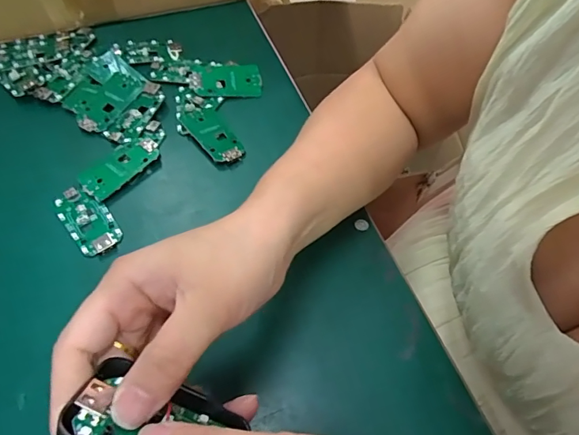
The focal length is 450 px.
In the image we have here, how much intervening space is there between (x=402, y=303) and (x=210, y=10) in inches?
14.79

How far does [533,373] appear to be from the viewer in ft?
0.642

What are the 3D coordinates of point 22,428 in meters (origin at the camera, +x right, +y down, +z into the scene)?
(-0.157, 0.124, 0.267)

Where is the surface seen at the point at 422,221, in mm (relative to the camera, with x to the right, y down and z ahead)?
(114, 4, 380)

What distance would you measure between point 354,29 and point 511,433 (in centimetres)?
75.3

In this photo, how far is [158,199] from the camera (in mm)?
347

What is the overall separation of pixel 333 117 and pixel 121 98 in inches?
7.62

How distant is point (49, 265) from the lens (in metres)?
0.311

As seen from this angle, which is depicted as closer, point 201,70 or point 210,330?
point 210,330

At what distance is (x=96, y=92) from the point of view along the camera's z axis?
0.394 meters

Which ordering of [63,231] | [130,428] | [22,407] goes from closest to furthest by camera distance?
1. [130,428]
2. [22,407]
3. [63,231]

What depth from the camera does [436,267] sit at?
328 mm

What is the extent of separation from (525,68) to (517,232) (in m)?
0.075

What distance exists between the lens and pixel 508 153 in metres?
0.210

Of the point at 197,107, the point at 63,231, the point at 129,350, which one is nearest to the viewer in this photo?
the point at 129,350

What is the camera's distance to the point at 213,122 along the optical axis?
1.255 feet

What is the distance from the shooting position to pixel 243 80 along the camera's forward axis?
0.409 m

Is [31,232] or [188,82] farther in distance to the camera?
[188,82]

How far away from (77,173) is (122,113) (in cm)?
6.8

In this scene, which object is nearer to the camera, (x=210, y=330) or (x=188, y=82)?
(x=210, y=330)

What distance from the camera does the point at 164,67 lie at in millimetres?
421

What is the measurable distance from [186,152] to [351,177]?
15.5 cm

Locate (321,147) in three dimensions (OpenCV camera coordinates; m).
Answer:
(0.021, -0.045, 0.286)
